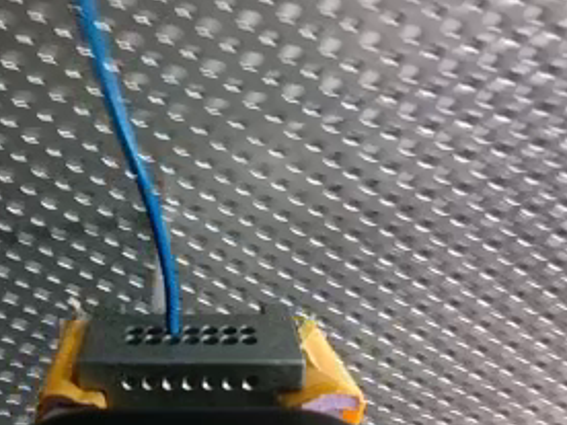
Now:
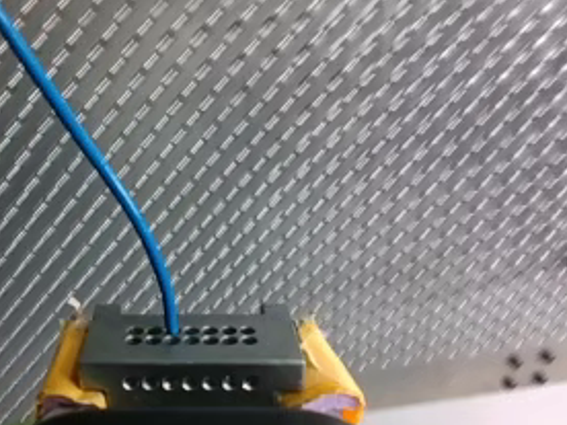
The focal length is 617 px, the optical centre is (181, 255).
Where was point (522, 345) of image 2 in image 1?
out of view
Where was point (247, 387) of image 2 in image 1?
moved
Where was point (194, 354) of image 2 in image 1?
moved
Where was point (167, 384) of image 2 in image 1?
moved
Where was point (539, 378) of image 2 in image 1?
out of view
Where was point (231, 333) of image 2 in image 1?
on the gripper
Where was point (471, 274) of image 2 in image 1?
out of view
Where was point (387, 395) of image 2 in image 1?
out of view
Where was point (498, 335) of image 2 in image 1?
out of view
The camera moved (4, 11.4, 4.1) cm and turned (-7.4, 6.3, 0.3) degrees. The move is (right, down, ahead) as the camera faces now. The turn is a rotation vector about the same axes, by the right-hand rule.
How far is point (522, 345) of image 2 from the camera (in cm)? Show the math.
Match in image 1: out of view, so can't triangulate
Estimated depth ~ 55.1 cm
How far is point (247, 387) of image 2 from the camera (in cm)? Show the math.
Match in image 1: it moved, so can't triangulate
Estimated depth ~ 12.2 cm
